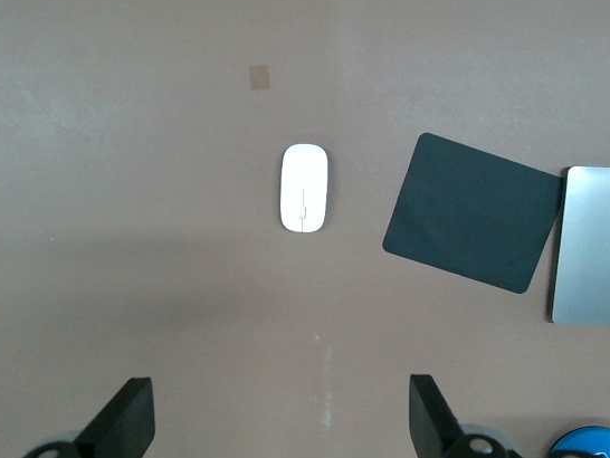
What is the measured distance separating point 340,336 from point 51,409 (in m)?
0.420

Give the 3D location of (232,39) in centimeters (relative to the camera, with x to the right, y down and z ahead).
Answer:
(-9.0, -23.7, 53.6)

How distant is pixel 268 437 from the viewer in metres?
0.618

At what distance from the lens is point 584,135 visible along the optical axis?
54.6cm

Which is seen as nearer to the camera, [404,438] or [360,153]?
[360,153]

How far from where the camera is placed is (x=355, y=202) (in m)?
0.565

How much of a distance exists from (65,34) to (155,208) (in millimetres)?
244

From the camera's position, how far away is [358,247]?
57.4cm

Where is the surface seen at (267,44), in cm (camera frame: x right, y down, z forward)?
(-4.7, -23.1, 53.6)

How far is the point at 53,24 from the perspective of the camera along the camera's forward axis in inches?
21.11

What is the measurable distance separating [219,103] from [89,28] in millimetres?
185

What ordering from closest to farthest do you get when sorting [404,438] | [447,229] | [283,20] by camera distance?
[283,20] → [447,229] → [404,438]

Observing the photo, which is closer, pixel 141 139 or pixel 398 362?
pixel 141 139

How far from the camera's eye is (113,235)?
577 mm

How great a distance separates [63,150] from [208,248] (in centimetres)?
22.6

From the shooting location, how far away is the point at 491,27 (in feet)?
1.733

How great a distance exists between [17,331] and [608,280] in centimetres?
80.4

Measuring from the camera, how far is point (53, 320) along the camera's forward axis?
23.47 inches

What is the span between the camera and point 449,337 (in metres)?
0.590

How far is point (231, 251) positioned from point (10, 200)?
0.300 meters

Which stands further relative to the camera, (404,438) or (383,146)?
(404,438)

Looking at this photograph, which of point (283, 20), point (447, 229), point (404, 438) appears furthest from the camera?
point (404, 438)

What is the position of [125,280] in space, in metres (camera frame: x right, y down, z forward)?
(-0.242, 0.070, 0.586)
